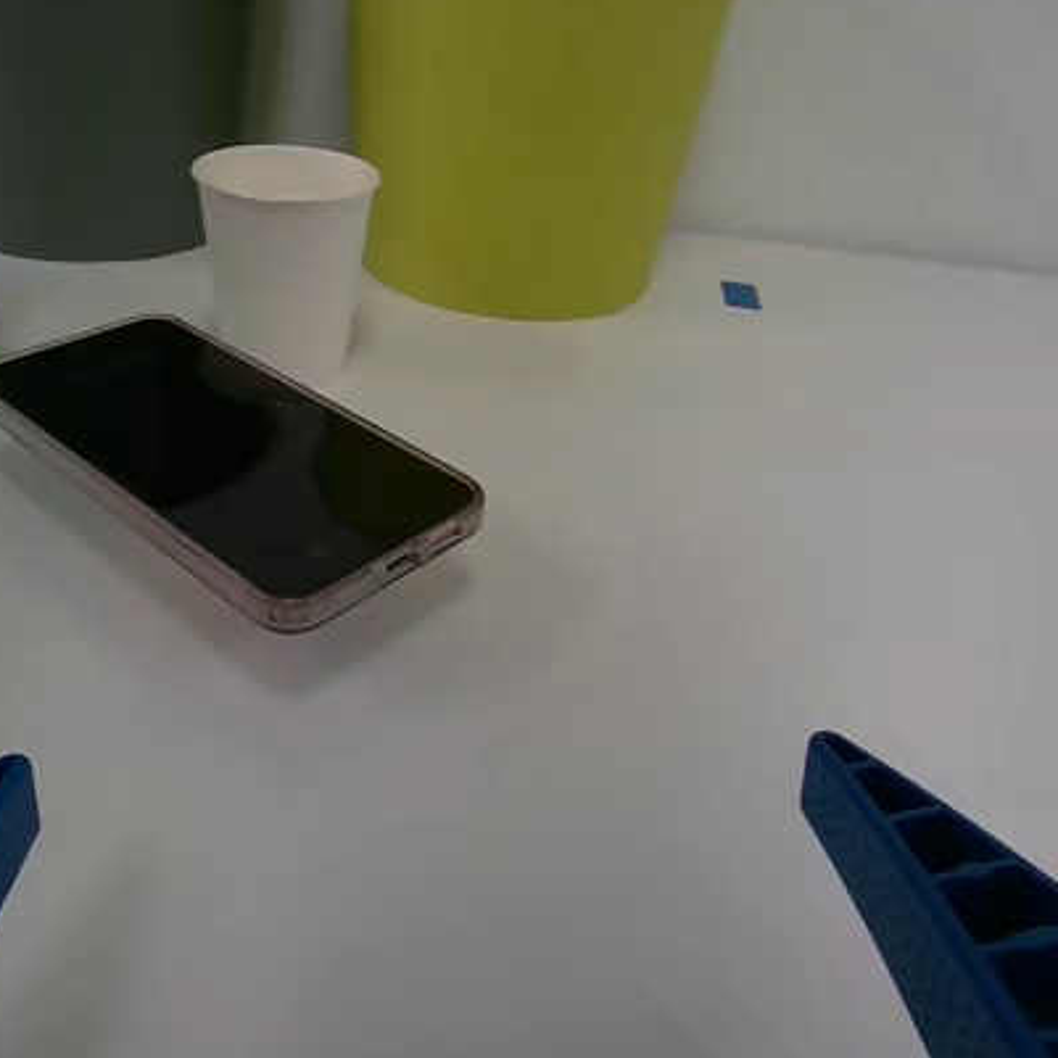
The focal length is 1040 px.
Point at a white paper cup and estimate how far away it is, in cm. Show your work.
Position in the image: (286, 246)
Edge pixels: (210, 247), (358, 274)
Size in pixels = sqrt((358 - 210)**2 + (274 - 247)**2) = 150 px
Real size ~ 5.9 cm
Distance = focal length * real size / size in pixels = 1040 * 5.9 / 150 = 40.9 cm
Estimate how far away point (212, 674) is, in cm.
27.9
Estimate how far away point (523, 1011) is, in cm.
20.5
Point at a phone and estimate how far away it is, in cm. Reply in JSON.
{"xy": [286, 505], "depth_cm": 28.2}
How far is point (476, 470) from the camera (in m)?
0.382
